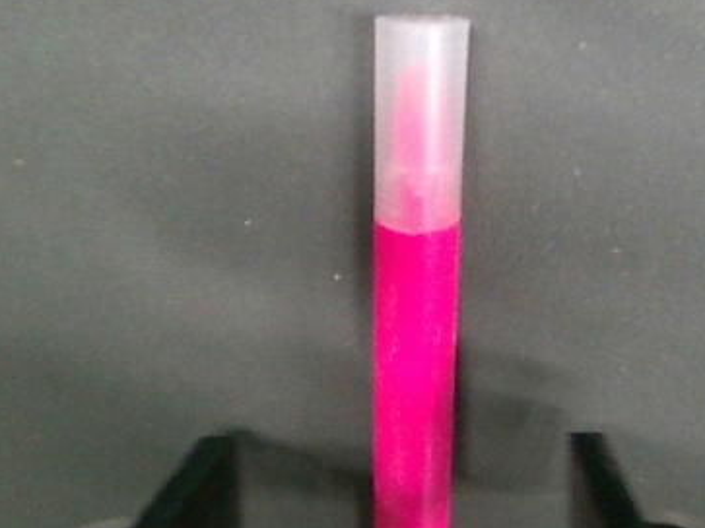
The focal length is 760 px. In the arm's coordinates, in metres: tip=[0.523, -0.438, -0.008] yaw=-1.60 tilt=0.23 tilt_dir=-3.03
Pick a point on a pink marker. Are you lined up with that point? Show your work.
Pink marker: at (422, 51)
Going straight down, the gripper lands at: (405, 498)
Error right in the image ≈ 0.006 m
Error up in the image ≈ 0.096 m
Image right, in the arm's axes = (cos(yaw), sin(yaw)) = (cos(-1.60), sin(-1.60)) = (-0.029, -1.000)
Image up, in the arm's axes = (-sin(yaw), cos(yaw)) = (1.000, -0.029)
Move = error right * image right + error up * image up = 0.006 * (-0.029, -1.000) + 0.096 * (1.000, -0.029) = (0.096, -0.009) m
Target = tip + move = (0.523, -0.438) + (0.096, -0.009) = (0.619, -0.447) m
Length of the move = sqrt(0.096^2 + (-0.009)^2) = 0.096 m
Lined up (within 0.02 m)? 0.096 >= 0.02, so no
